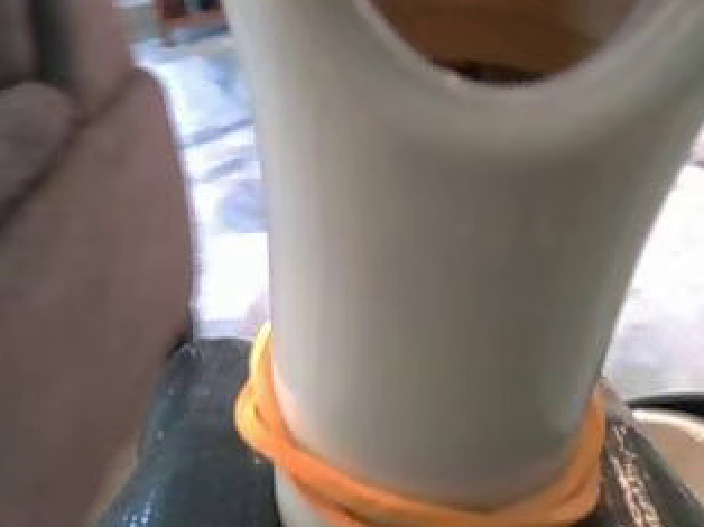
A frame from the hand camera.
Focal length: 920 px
Estimate the distance between the camera and the spot at 523,158. Round it.
=> Approximately 2 inches.
From the viewpoint of this shot, is the spot at 550,436 under 6 inches away? Return a boolean.
=> True
What is the distance between the camera and the spot at 505,180? Round it.
=> I'd estimate 2 inches.
